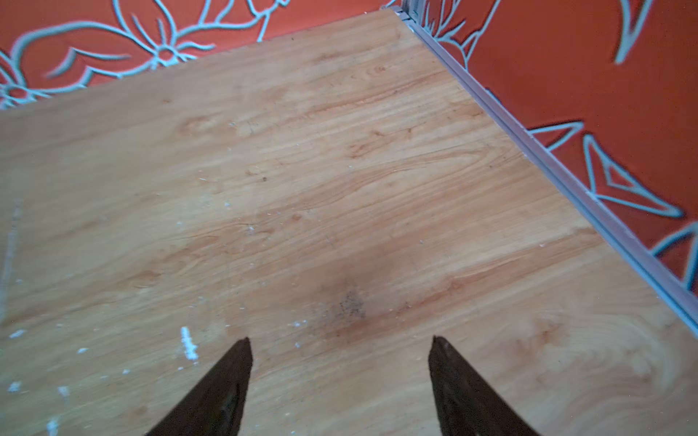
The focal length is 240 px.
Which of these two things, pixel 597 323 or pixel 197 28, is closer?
pixel 597 323

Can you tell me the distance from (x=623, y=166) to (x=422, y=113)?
0.714ft

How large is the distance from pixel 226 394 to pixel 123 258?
24.6cm

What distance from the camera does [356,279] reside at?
0.219 m

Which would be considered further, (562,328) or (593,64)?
(593,64)

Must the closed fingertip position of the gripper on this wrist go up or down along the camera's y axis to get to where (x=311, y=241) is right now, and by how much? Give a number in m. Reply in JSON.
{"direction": "up", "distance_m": 0.023}

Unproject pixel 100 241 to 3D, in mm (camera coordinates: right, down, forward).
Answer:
(-250, 30, 253)

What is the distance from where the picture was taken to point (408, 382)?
7.10 inches

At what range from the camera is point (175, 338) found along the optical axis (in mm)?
205

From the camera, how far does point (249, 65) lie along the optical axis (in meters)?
0.385

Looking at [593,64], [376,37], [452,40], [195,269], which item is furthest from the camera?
[452,40]

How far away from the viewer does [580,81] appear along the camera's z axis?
0.275 meters

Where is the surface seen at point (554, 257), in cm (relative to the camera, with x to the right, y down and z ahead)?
(19.0, 3.9, 21.7)

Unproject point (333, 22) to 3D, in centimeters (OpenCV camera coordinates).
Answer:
(-1.3, -31.2, 43.2)

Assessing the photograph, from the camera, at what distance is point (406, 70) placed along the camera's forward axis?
35.6 centimetres

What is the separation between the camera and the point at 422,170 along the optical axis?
27.0cm

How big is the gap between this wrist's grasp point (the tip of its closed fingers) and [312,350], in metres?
0.115

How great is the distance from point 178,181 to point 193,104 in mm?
131

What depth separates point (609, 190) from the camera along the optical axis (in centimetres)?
27.9

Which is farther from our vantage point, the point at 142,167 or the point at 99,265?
the point at 142,167

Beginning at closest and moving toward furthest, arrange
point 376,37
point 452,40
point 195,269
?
point 195,269, point 376,37, point 452,40

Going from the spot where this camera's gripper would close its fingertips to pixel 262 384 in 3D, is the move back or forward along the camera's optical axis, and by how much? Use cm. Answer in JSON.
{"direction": "forward", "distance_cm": 9.1}

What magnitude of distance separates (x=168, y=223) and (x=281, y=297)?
0.490ft

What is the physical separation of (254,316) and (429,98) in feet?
1.041

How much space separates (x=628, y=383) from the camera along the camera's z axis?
6.79 inches

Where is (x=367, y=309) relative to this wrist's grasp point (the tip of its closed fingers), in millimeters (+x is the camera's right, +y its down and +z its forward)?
(23, 28, 112)

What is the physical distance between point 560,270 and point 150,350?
353 mm
